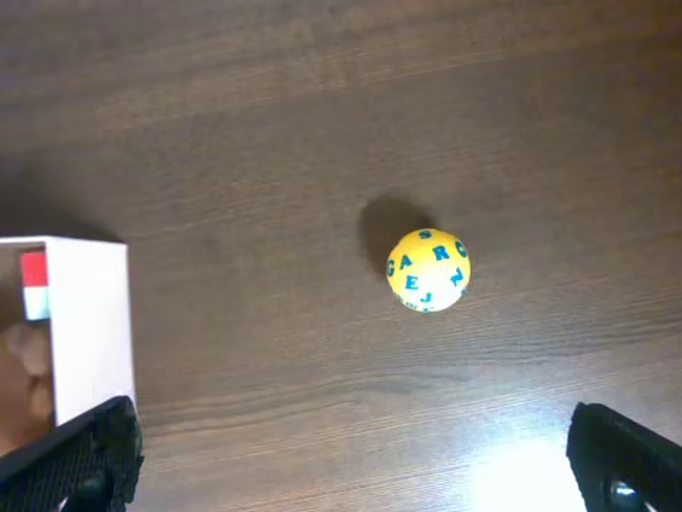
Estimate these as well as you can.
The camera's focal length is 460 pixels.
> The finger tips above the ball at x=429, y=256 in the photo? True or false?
False
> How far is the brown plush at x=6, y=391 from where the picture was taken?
Approximately 32.2 centimeters
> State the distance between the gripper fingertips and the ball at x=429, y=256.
Approximately 25.6 centimeters
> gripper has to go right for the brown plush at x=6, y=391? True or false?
False
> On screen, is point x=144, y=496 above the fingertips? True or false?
False
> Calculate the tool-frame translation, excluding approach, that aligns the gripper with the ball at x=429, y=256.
Right: 4.9 centimeters and down: 7.3 centimeters
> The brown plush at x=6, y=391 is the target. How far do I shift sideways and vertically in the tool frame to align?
Left: 25.2 centimeters and down: 15.1 centimeters
